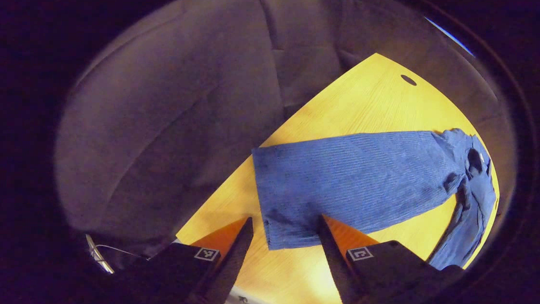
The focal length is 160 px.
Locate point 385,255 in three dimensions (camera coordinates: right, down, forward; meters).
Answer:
(0.064, 0.065, 0.049)

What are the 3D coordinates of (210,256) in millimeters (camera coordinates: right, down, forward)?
(-38, 68, 66)

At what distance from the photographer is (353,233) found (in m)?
0.096

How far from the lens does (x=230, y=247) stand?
0.089 m

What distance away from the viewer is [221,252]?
79 mm

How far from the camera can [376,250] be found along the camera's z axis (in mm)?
58

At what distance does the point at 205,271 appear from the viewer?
0.050 m

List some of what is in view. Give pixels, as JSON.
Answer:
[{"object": "table", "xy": [362, 103]}]

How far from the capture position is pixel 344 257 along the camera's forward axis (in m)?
0.064

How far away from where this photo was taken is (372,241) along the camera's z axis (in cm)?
7.6

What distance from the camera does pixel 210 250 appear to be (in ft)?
0.245
